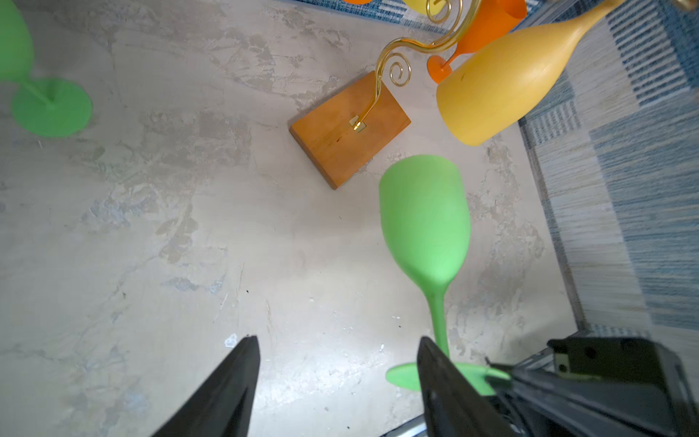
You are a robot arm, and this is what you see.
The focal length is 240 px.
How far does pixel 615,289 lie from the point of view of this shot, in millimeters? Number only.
548
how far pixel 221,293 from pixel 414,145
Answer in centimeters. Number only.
42.6
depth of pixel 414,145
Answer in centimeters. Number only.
50.2
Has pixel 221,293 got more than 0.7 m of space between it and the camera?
No
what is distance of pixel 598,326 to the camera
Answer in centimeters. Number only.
57.9
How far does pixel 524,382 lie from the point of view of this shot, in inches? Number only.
5.0
